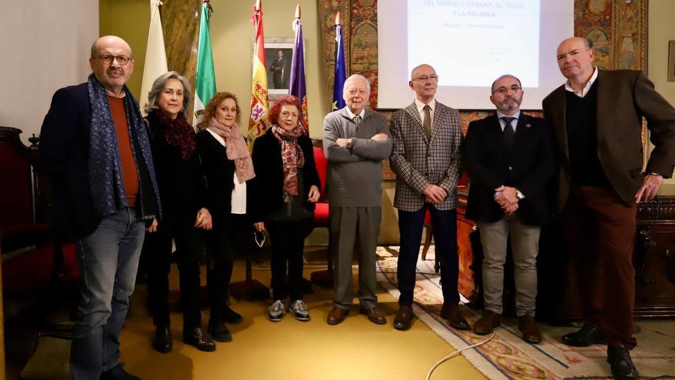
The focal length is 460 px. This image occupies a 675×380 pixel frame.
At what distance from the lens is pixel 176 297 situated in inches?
122

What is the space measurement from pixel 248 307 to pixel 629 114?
8.19 feet

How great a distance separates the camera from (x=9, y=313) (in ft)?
8.23

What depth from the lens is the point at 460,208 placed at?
3.21 m

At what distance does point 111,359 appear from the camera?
6.32 ft

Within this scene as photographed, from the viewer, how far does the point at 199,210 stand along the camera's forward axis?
2.29 metres

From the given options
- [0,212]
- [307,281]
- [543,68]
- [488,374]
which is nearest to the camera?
[488,374]

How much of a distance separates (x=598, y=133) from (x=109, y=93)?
2205 millimetres

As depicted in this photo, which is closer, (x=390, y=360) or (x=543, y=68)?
(x=390, y=360)

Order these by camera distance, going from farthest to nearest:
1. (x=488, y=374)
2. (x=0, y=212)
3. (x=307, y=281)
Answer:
(x=307, y=281) → (x=0, y=212) → (x=488, y=374)

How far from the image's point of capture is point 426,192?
256 cm

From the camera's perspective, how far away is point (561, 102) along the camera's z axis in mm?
2414

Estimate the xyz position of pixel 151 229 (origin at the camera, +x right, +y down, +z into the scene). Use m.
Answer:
(-0.82, 0.17, 2.00)

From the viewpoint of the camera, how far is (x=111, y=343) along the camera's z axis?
6.31 ft

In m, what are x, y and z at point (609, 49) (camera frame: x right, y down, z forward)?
(2.97, -1.53, 5.00)

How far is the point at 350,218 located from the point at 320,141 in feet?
6.99

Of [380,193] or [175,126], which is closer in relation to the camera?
[175,126]

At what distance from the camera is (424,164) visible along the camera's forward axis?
8.68 ft

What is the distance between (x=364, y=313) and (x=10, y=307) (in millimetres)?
2028

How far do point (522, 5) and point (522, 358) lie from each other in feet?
13.2

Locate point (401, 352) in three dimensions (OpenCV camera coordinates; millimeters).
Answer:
(331, 834, 2354)

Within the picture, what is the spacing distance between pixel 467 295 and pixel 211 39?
354cm

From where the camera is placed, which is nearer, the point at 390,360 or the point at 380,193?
the point at 390,360
